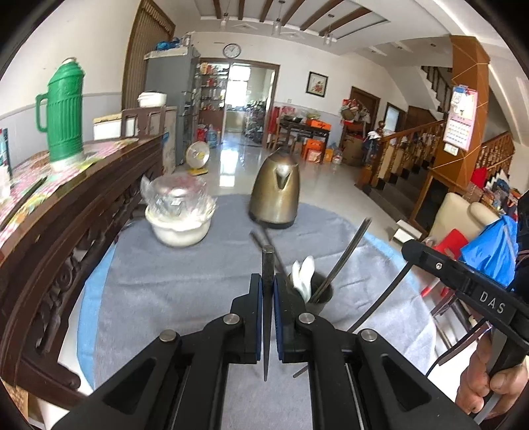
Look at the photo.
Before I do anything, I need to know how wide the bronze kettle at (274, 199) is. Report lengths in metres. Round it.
The bronze kettle at (274, 199): about 0.14m.
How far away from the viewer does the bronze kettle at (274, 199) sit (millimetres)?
The camera is 567mm from the bronze kettle at (274, 199).
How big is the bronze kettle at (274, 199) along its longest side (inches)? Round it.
It's about 9in long.
